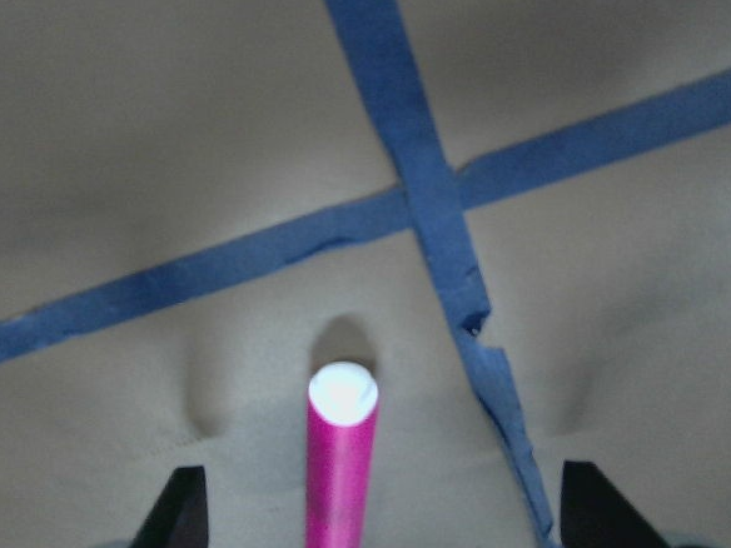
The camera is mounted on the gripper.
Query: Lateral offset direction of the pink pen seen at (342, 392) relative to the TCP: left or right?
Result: left
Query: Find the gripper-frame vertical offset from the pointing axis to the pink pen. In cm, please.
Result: 3.6 cm up
